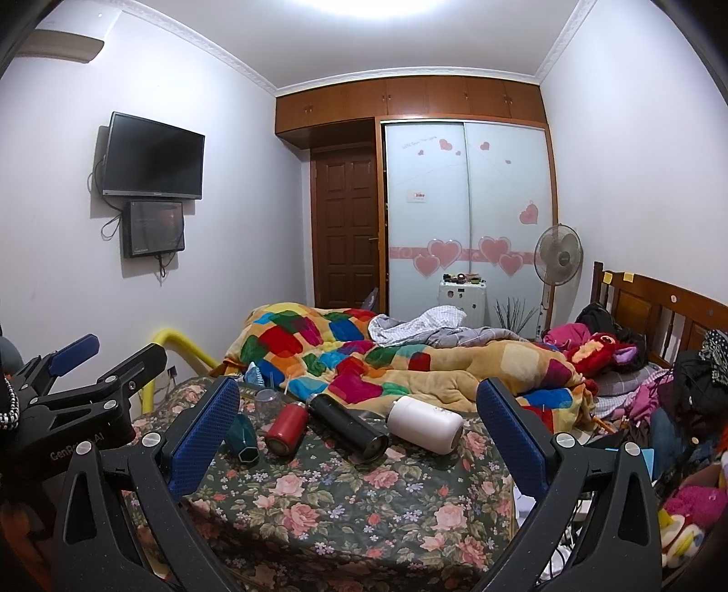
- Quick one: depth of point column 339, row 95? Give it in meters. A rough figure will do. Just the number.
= 2.1
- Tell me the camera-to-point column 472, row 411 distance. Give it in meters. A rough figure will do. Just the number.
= 0.7
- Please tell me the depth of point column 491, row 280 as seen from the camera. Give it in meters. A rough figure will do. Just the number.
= 2.2
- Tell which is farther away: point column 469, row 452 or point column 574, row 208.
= point column 574, row 208
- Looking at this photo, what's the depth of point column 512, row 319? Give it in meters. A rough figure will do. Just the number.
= 2.1
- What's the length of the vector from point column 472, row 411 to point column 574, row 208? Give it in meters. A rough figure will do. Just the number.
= 1.9
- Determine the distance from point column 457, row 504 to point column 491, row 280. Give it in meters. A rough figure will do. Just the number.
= 2.1
